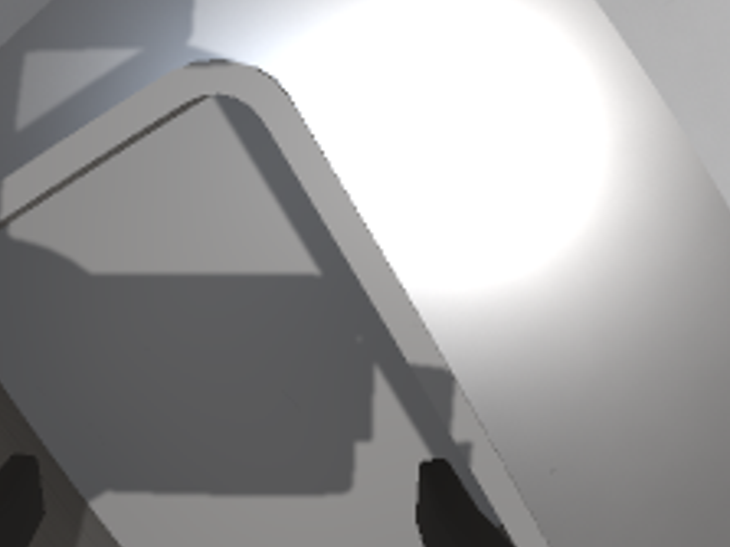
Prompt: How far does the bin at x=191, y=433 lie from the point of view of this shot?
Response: 189 millimetres

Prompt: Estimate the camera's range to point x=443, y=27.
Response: 175 millimetres

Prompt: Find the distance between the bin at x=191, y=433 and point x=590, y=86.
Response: 126 millimetres

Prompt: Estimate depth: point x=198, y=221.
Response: 176 millimetres

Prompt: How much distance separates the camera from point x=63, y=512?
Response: 177 millimetres

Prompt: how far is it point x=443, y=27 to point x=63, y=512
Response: 144 millimetres

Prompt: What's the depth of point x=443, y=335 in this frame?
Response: 192 millimetres

